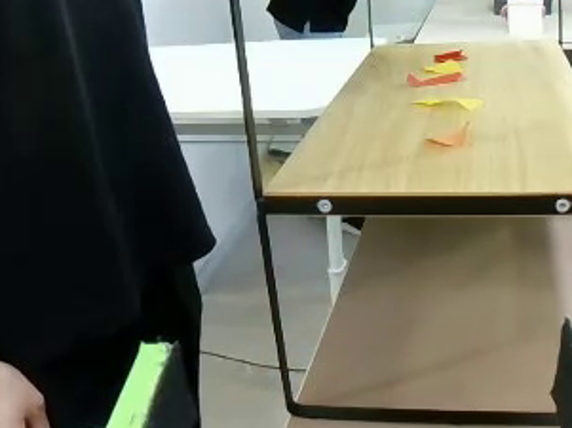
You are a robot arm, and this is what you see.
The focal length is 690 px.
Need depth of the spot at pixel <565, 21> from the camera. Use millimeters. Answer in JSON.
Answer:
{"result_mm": 1880}
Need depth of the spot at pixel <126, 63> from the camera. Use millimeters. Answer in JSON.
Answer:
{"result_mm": 606}
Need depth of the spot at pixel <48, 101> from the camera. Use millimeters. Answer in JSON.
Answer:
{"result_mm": 504}
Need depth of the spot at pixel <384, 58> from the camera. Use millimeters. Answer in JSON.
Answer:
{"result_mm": 650}
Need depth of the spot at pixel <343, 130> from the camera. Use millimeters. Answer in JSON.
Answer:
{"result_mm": 464}
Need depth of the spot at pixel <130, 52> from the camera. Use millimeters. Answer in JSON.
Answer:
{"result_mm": 610}
